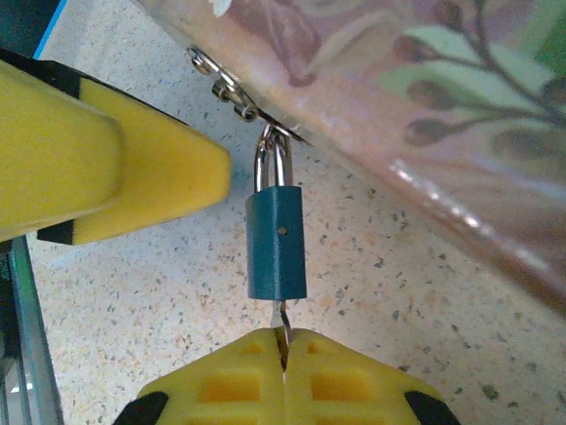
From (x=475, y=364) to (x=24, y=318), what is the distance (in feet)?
1.051

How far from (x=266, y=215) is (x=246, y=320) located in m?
0.085

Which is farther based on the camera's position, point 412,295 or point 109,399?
point 109,399

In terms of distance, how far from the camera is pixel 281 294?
0.258 feet

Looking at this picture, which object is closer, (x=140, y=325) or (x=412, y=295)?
(x=412, y=295)

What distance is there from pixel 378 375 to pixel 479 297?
0.173ft

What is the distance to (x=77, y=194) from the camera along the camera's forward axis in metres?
0.062

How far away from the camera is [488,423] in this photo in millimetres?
98

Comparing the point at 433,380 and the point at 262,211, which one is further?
the point at 433,380

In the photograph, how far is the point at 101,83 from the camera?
0.422 feet

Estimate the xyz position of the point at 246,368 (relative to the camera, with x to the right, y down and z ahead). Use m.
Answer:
(-0.007, 0.030, 0.072)

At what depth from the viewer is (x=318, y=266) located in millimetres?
141

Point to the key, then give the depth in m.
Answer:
(283, 324), 0.087 m

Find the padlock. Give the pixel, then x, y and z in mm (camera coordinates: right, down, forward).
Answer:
[276, 244], at (-1, 7, 81)

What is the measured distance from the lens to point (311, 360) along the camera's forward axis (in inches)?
2.95

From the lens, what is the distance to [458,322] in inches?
4.25

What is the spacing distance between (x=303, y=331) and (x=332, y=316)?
0.047 m

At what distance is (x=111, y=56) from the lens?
31.9cm

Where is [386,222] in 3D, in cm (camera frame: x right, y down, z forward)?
(3.5, 0.3, 12.9)
